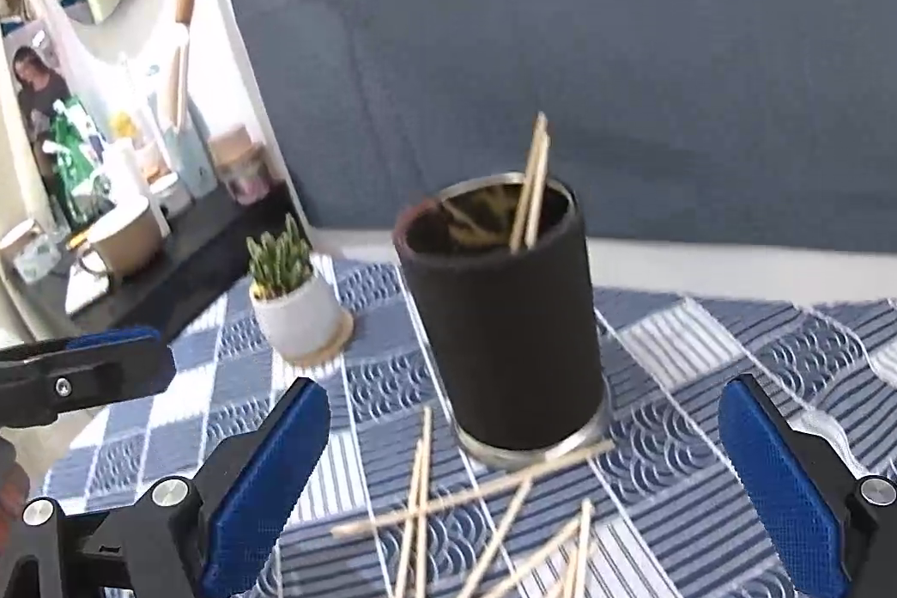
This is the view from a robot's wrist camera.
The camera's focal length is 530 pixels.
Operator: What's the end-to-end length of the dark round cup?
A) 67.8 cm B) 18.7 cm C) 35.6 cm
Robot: B
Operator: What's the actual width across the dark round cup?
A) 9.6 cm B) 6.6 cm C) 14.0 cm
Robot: A
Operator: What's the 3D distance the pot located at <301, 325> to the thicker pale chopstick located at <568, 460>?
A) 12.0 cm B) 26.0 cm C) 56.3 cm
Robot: B
